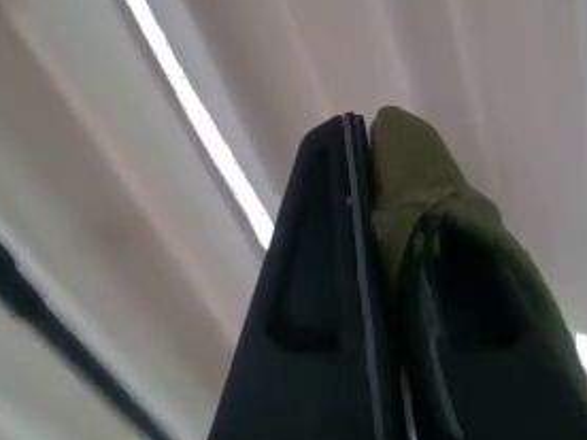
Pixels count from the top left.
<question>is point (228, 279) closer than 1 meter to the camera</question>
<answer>yes</answer>
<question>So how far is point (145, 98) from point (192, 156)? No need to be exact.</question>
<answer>0.08 meters</answer>
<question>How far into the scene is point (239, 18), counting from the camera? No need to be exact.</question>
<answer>0.61 meters</answer>
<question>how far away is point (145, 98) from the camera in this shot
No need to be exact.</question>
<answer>0.64 meters</answer>
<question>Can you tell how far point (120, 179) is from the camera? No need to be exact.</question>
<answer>0.76 meters</answer>
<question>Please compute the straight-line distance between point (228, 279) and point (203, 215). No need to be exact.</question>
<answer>0.13 meters</answer>
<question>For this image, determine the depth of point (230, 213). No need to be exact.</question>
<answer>0.75 meters</answer>
